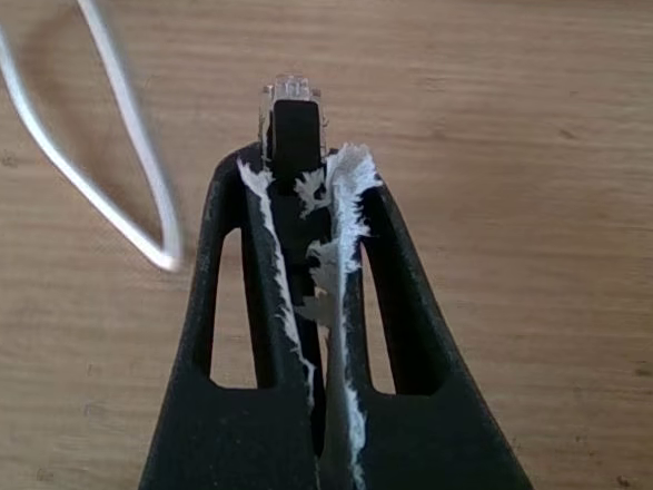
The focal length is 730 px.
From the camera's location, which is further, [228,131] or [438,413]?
[228,131]

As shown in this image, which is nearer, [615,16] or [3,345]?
[3,345]

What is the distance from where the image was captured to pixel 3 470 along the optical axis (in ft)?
0.397

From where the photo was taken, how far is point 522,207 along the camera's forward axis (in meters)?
0.163

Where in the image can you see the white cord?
[13,76]

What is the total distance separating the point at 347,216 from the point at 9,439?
7.3 cm

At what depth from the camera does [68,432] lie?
0.409 feet

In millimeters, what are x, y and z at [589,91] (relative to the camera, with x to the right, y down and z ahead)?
(62, -37, 178)

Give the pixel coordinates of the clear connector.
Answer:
(292, 109)

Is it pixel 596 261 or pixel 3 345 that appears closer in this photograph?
pixel 3 345

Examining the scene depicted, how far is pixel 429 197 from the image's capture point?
16.2 centimetres

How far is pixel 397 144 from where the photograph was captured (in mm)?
166

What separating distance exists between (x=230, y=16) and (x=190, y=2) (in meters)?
0.011

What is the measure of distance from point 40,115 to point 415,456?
0.383 ft

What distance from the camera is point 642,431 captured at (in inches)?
5.72

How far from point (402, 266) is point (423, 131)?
7.6 cm

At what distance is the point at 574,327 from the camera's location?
6.04 inches

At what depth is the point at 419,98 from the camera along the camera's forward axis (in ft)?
0.566

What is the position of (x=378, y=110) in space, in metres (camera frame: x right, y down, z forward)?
(0.012, -0.032, 0.170)
